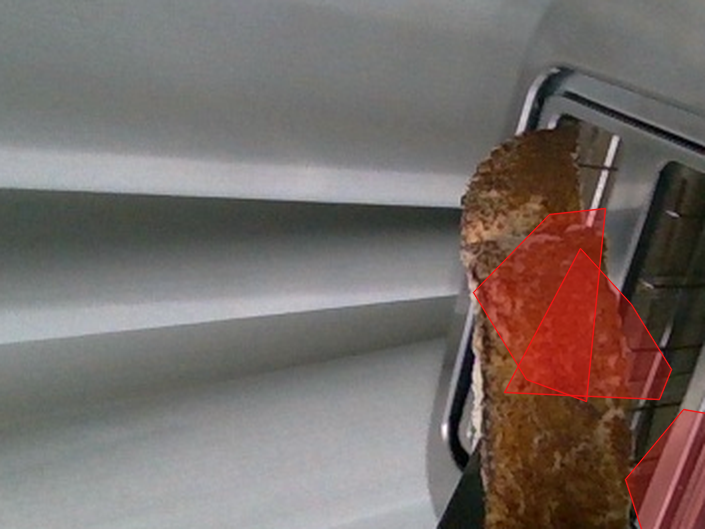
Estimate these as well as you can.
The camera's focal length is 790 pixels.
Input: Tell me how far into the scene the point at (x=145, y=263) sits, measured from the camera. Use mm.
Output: 338
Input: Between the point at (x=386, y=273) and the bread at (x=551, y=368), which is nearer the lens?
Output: bread at (x=551, y=368)
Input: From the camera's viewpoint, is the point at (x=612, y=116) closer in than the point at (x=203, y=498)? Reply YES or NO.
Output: YES
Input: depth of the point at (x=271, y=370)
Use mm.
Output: 383
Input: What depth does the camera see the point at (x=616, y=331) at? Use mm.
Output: 75
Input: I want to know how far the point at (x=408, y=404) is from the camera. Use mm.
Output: 402
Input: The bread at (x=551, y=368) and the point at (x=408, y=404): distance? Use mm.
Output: 333
